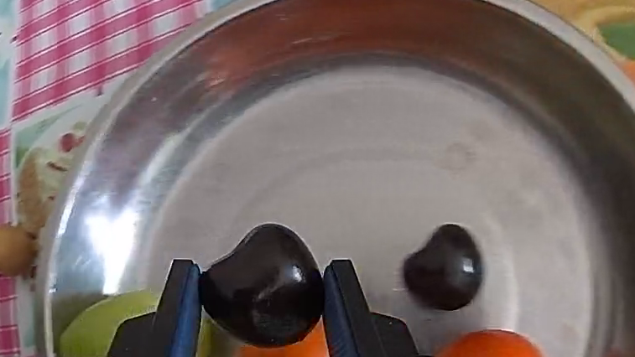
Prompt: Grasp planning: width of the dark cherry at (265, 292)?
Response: 1.1 inches.

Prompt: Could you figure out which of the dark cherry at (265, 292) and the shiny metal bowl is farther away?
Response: The shiny metal bowl.

